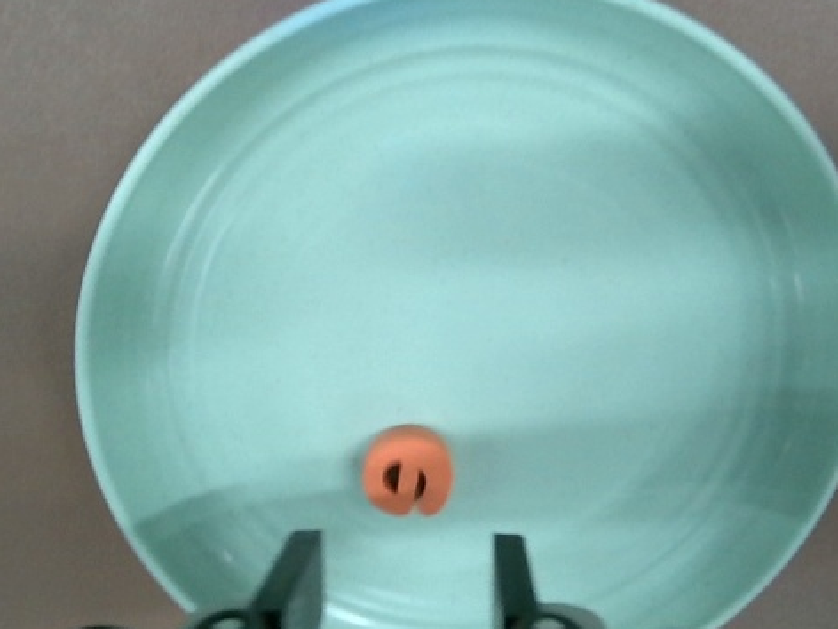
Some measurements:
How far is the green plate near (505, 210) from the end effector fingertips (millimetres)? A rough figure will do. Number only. 93
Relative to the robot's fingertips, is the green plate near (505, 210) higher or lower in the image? higher
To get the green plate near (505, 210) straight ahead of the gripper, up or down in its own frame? up
